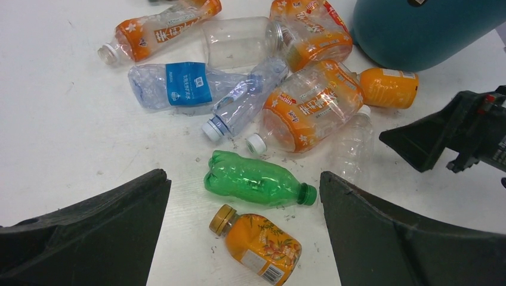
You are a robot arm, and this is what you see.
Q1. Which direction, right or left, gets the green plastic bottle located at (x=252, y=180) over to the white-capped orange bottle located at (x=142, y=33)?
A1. Left.

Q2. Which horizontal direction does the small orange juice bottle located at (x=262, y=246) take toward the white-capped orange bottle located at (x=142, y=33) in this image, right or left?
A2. Left.

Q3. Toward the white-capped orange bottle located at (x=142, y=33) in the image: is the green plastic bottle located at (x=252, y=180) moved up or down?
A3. Up.

